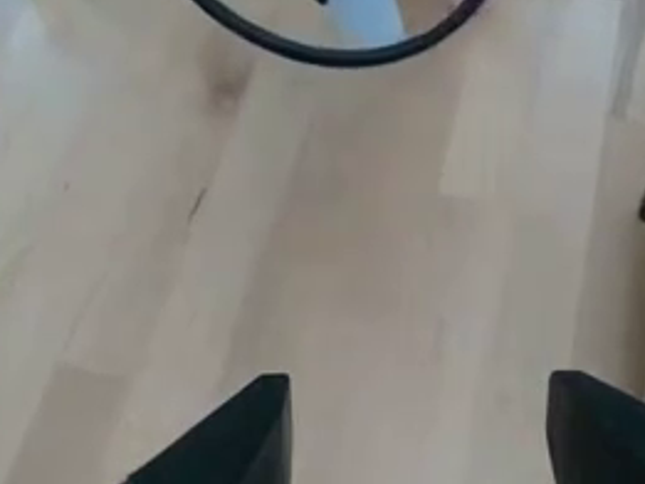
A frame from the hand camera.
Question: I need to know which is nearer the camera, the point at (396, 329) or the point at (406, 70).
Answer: the point at (396, 329)

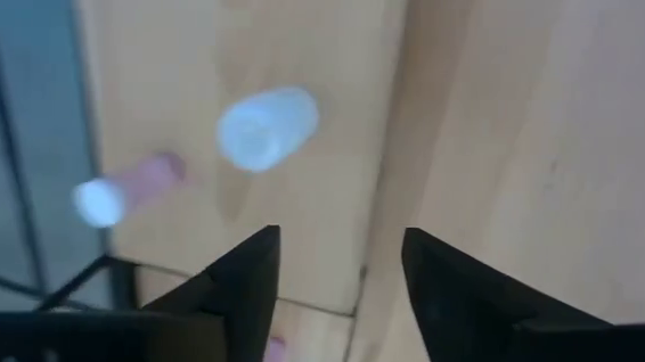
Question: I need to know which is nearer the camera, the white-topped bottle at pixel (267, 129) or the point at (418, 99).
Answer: the white-topped bottle at pixel (267, 129)

